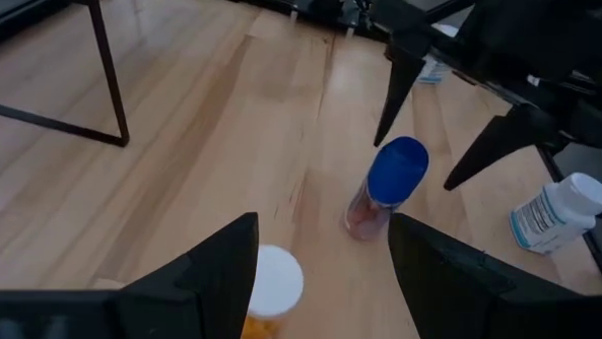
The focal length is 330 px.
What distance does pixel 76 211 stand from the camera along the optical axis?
0.267 metres

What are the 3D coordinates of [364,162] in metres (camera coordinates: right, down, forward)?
(0.075, -0.008, 0.387)

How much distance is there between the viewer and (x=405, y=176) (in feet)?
0.834

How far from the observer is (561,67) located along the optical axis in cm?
17.5

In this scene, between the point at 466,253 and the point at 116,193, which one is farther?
the point at 116,193

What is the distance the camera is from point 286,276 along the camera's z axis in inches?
7.89

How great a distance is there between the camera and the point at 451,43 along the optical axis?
22.9 cm

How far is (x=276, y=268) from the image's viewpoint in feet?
0.665

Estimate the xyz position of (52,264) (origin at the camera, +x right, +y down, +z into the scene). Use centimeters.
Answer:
(-18.2, 6.9, 23.5)

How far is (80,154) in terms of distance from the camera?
0.997 feet

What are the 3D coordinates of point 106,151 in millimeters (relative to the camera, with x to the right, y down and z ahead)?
(-188, -17, 313)

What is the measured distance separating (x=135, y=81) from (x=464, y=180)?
371 millimetres

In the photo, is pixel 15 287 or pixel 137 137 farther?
pixel 137 137

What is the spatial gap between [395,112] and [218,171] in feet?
0.586

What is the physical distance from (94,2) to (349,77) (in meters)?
0.359

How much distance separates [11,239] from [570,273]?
20.25 inches

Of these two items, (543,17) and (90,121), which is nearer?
(543,17)

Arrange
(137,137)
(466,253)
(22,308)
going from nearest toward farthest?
1. (22,308)
2. (466,253)
3. (137,137)

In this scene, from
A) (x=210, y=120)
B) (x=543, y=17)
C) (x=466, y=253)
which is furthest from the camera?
(x=210, y=120)

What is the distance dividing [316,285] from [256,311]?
97 millimetres

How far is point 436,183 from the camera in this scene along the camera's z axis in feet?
1.283

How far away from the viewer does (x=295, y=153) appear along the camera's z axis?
37.1 cm

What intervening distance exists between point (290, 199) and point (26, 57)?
13.84 inches
